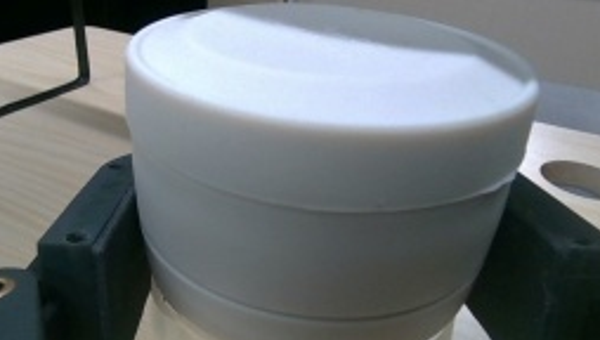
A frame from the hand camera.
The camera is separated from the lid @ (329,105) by 0.056 m.
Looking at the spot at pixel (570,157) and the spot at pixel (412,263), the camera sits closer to the spot at pixel (412,263).
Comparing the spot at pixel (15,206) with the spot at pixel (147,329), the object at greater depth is the spot at pixel (15,206).
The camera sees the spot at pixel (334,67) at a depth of 0.067 m.
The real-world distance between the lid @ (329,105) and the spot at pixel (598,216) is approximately 0.301 m.
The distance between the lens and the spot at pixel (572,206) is 0.312 m.
